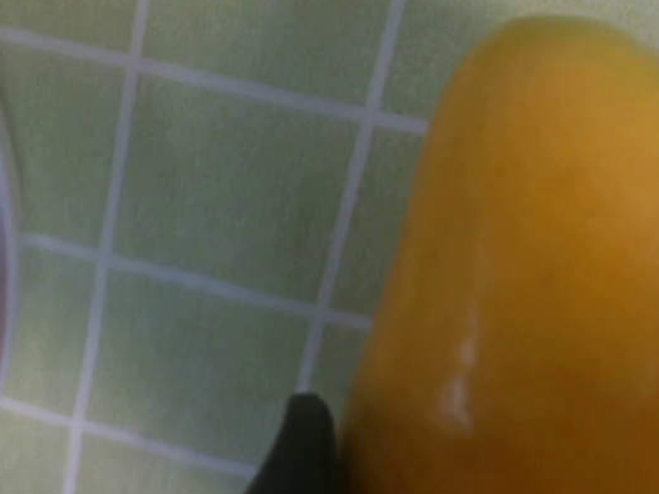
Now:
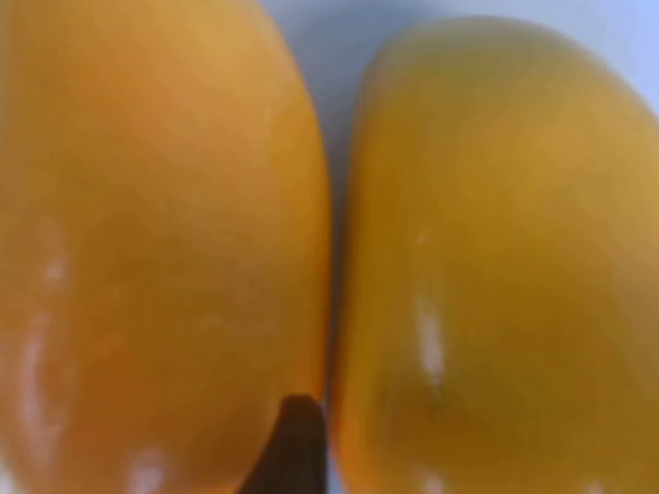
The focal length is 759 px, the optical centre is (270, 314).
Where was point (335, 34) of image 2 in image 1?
out of view
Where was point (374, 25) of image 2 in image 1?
out of view
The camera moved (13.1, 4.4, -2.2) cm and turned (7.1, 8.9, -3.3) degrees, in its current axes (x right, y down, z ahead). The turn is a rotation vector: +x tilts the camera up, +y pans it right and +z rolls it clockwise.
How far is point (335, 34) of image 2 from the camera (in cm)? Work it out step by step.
In image 1: out of view, so can't triangulate
Depth: about 17.4 cm
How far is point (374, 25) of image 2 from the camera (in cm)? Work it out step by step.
In image 1: out of view, so can't triangulate
Depth: about 17.4 cm
